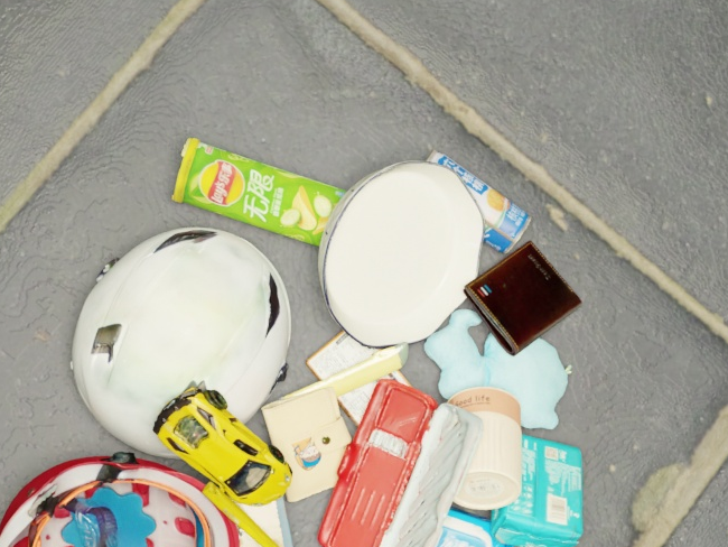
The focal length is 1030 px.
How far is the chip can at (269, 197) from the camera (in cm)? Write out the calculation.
Edges: (178, 167), (328, 220)
Actual size parallel to the image plane: about 17.3 cm
Size in the image = sqrt((328 - 178)^2 + (220 - 167)^2) = 159 px
Depth = focal length * actual size / size in the image = 1030 * 17.3 / 159 = 112.1 cm
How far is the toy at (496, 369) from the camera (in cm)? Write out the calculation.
Edges: (425, 341), (564, 393)
Actual size parallel to the image plane: about 16.7 cm
Size in the image = sqrt((564 - 425)^2 + (393 - 341)^2) = 148 px
Depth = focal length * actual size / size in the image = 1030 * 16.7 / 148 = 116.2 cm
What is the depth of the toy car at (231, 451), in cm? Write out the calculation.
Edges: (172, 399), (275, 500)
Actual size parallel to the image plane: about 14.2 cm
Size in the image = sqrt((275 - 172)^2 + (500 - 399)^2) = 144 px
Depth = focal length * actual size / size in the image = 1030 * 14.2 / 144 = 101.6 cm
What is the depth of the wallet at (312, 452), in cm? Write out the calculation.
Edges: (299, 396), (325, 491)
Actual size parallel to the image plane: about 10.8 cm
Size in the image = sqrt((325 - 299)^2 + (491 - 396)^2) = 98 px
Depth = focal length * actual size / size in the image = 1030 * 10.8 / 98 = 113.5 cm
